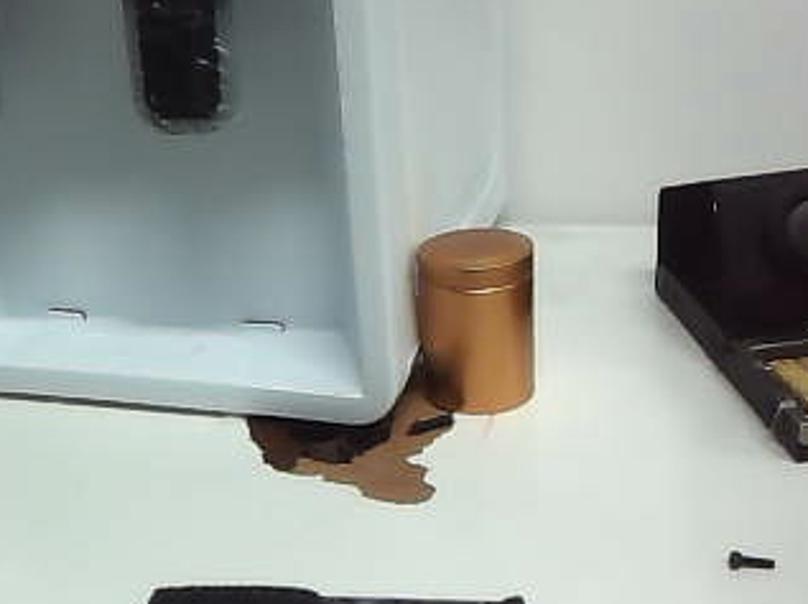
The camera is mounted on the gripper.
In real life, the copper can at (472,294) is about 74mm long.
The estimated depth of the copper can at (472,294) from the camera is 452mm.
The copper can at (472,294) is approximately 44mm in width.
